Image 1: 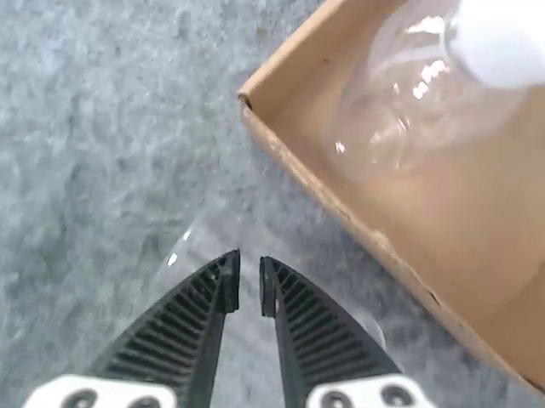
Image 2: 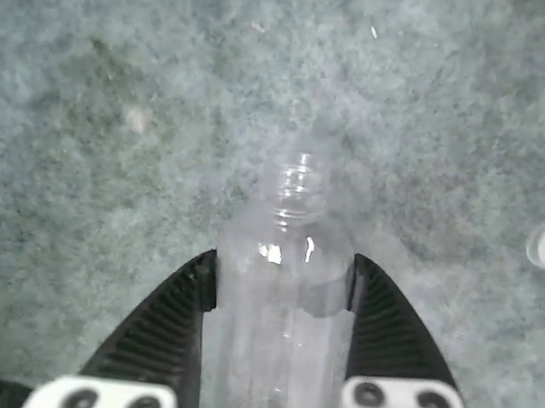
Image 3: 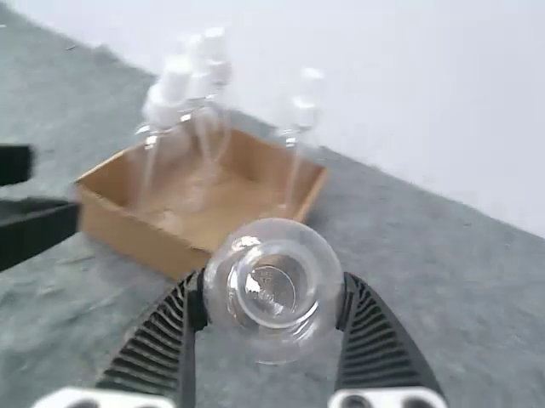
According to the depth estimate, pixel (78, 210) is 169 millimetres from the camera.
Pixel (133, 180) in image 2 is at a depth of 132 millimetres.
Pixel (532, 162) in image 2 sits 127 millimetres from the camera.
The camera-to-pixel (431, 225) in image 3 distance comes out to 438 millimetres.
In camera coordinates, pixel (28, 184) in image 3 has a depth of 355 millimetres.
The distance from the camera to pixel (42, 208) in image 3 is 160 millimetres.
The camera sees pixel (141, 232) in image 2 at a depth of 142 millimetres.
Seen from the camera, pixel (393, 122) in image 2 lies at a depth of 122 millimetres.
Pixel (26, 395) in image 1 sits 175 millimetres from the camera.
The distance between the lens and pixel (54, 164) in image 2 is 131 millimetres.
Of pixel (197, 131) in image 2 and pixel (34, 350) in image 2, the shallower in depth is pixel (197, 131) in image 2.
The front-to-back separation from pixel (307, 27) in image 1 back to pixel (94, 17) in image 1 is 35 millimetres.
